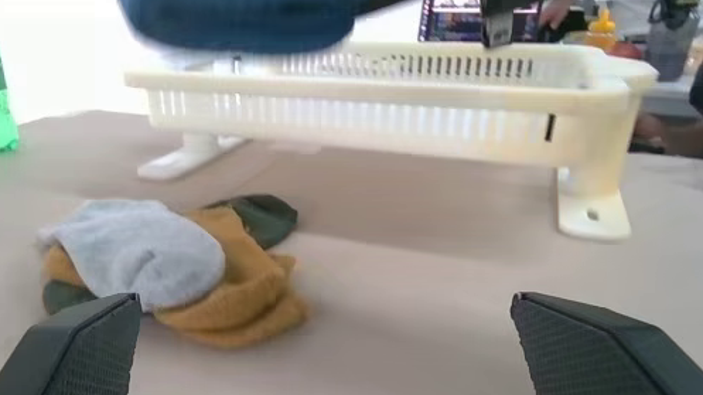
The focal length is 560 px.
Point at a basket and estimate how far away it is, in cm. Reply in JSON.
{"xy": [522, 104], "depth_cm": 35.7}
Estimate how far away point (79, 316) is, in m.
0.084
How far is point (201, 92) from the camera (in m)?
0.457
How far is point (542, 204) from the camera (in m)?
0.465
